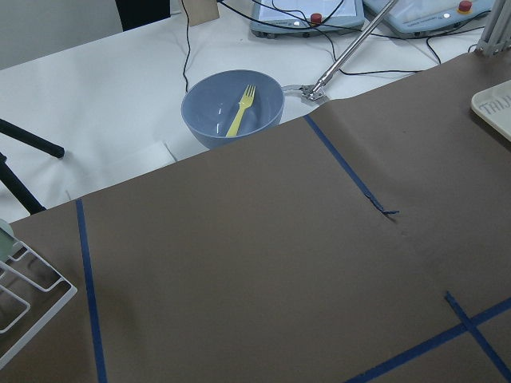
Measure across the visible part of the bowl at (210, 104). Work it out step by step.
Actual span: about 19.9 cm
Edges: (185, 122), (280, 86)
Span in pixels = sqrt((280 - 185)^2 + (122 - 86)^2) = 102 px
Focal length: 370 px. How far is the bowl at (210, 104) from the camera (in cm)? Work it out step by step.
Distance = focal length * actual span / span in pixels = 370 * 19.9 / 102 = 72.2 cm
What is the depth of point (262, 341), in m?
0.42
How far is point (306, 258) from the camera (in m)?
0.47
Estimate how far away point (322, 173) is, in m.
0.56
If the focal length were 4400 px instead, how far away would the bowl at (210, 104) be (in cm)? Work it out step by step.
Distance = focal length * actual span / span in pixels = 4400 * 19.9 / 102 = 858.4 cm
